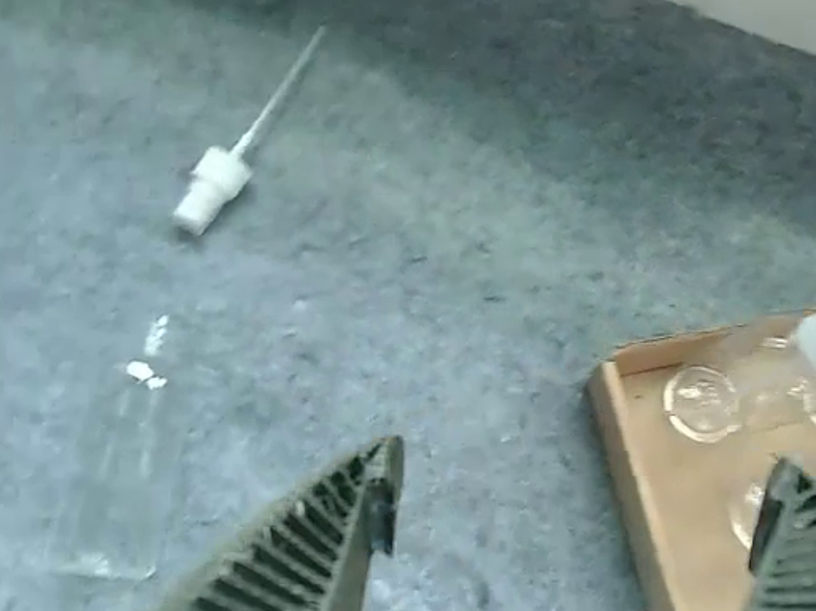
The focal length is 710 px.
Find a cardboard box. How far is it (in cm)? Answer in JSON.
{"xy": [675, 483], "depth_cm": 33.3}
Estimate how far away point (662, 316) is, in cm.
35.9
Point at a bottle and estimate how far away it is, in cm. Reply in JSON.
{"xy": [118, 502], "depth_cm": 31.6}
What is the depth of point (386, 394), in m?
0.338
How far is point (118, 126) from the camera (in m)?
0.371
